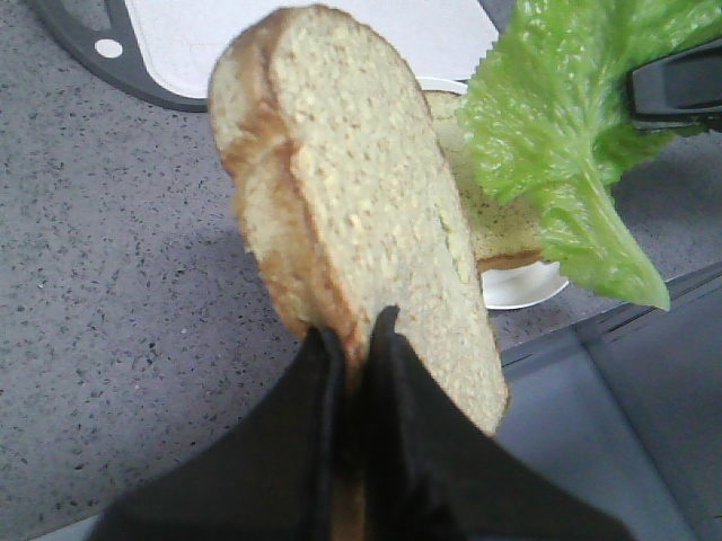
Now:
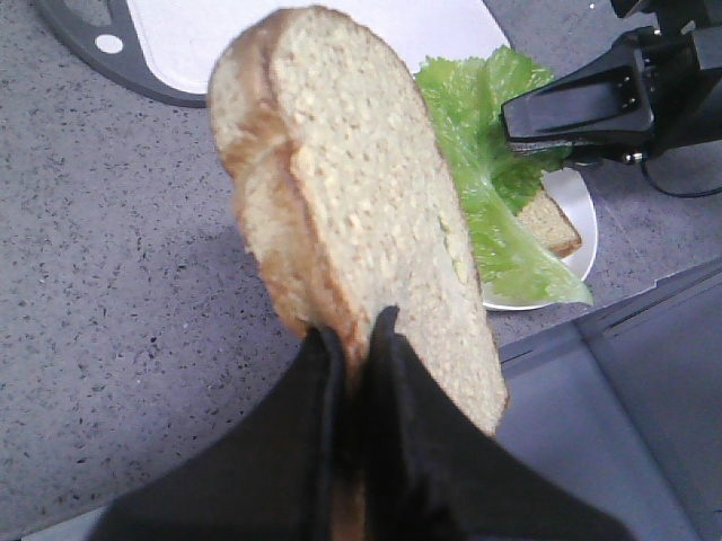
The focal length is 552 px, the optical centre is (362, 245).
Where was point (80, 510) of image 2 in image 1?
[78, 516]
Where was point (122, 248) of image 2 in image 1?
[121, 253]
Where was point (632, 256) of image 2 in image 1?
hidden
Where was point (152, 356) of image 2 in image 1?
[151, 362]
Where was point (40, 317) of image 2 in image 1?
[38, 322]
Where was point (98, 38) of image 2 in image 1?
[98, 43]
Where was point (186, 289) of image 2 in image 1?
[185, 294]
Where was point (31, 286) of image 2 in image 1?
[29, 291]
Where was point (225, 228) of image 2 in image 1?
[224, 233]
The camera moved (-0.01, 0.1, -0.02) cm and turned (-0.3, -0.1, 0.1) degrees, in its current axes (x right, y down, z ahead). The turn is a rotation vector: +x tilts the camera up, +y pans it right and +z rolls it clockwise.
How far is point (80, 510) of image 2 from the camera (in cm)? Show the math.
Match in image 1: (78, 516)
Lens distortion: small
Without the rotation = (78, 516) rotated by (0.3, 0.1, -0.1) degrees = (80, 513)
Parallax in y = 513 - 510 = 3 px, too small to triangulate
Estimated depth ≈ 22.7 cm
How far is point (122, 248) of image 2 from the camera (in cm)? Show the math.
Match in image 1: (121, 253)
Lens distortion: small
Without the rotation = (121, 253) rotated by (0.3, 0.1, -0.1) degrees = (122, 251)
Parallax in y = 251 - 248 = 3 px, too small to triangulate
Estimated depth ≈ 28.6 cm
